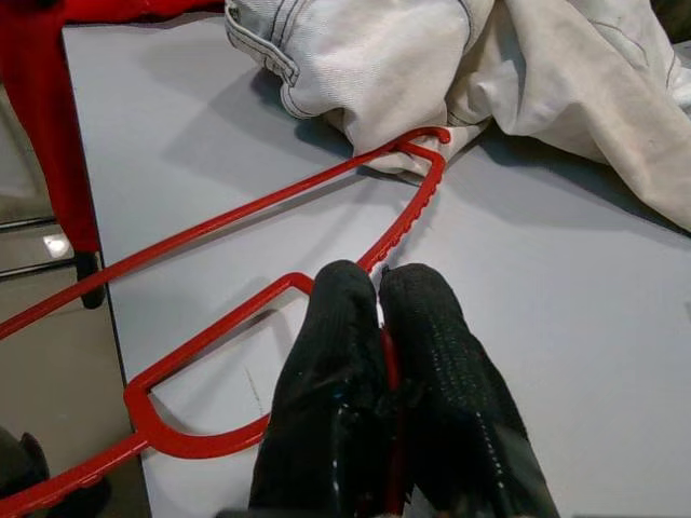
Question: What is the Euclidean distance between the white jeans near x=356, y=65 and the spot at x=332, y=111?
[1] 48 centimeters
[2] 23 centimeters
[3] 11 centimeters
[4] 5 centimeters
Answer: 4

Question: distance from camera to the white jeans near x=356, y=65?
[1] 15 centimeters
[2] 22 centimeters
Answer: 2

Question: Estimate the distance between the camera and the spot at x=177, y=159.
[1] 105 centimeters
[2] 25 centimeters
[3] 51 centimeters
[4] 215 centimeters
Answer: 2

